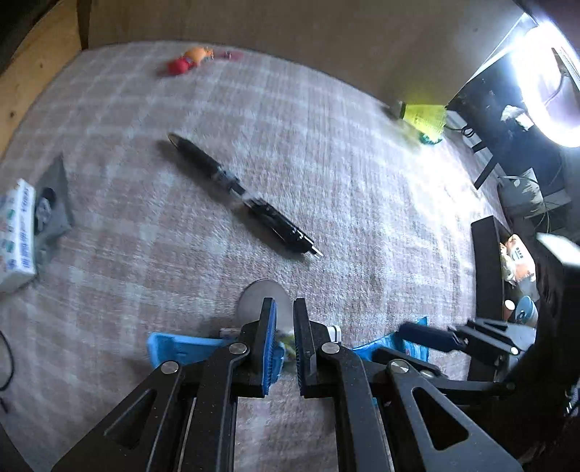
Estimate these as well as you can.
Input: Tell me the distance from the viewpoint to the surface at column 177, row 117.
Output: 0.125 m.
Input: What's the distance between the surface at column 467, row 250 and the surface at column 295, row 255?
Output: 0.234 m.
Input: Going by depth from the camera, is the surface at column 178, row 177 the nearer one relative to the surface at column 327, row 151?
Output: Yes.
